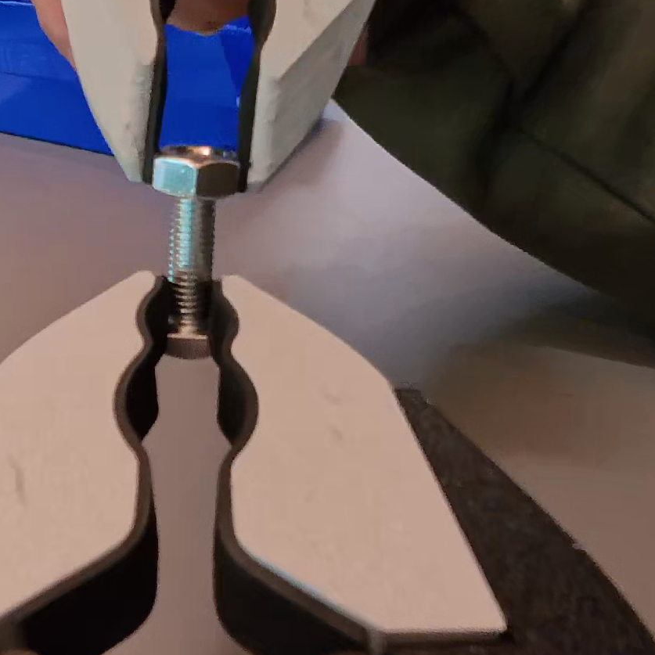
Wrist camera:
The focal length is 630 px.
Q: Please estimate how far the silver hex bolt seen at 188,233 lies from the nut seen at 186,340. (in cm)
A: About 2.2 centimetres.
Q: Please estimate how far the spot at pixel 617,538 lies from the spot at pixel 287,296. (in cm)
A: About 16.8 centimetres.
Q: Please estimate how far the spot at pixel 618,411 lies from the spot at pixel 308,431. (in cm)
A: About 22.0 centimetres.
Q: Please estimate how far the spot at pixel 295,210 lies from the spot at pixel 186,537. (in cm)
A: About 24.6 centimetres.
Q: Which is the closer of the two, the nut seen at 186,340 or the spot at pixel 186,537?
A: Pretty sure it's the nut seen at 186,340.
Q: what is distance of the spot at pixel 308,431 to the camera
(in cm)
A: 8.7 centimetres, roughly.
